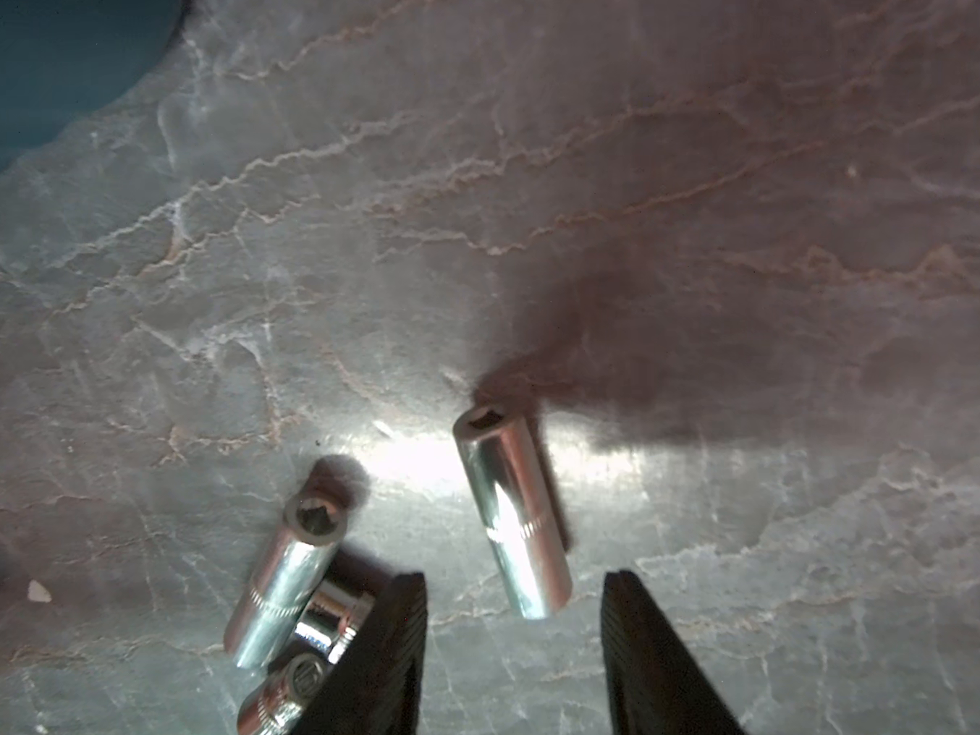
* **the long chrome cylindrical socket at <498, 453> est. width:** 1.6 centimeters
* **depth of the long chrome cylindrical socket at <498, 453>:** 10.9 centimeters
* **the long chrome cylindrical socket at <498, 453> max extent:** 5.1 centimeters
